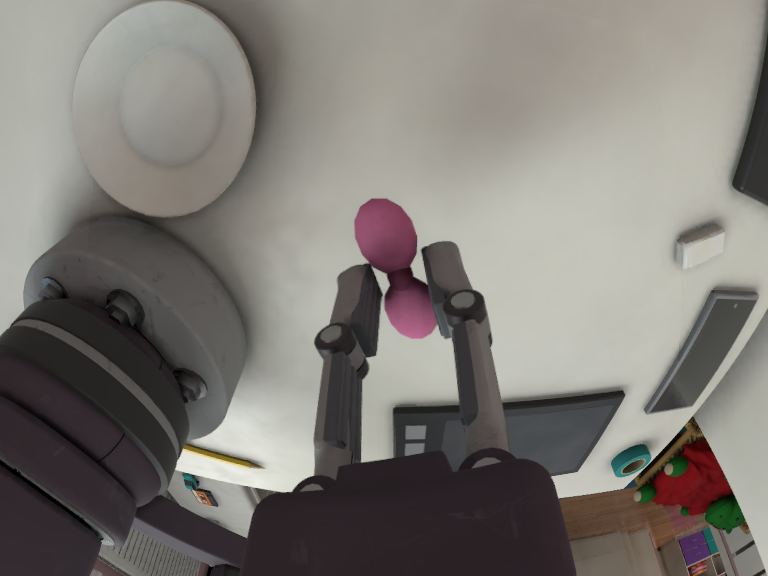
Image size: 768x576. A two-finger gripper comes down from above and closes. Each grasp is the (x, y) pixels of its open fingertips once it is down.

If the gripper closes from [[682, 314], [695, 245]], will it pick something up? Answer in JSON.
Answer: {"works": false, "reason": "finger_hits_object"}

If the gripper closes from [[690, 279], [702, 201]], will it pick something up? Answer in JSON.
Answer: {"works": true}

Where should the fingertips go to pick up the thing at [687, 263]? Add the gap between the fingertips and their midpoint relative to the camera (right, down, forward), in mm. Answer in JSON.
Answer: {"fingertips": [[695, 267], [697, 215]], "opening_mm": 42, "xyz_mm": [211, -30, 192]}

